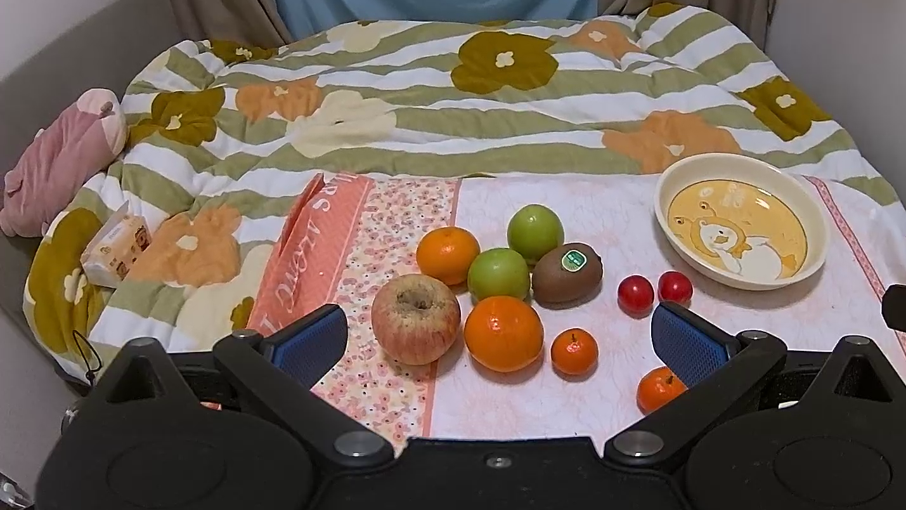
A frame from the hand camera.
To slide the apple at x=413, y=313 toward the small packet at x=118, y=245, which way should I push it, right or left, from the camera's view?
Left.
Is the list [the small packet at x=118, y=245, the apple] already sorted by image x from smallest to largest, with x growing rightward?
Yes.
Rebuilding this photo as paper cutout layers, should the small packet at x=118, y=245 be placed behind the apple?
Yes.
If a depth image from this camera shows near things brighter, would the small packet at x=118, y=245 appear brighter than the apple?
No.
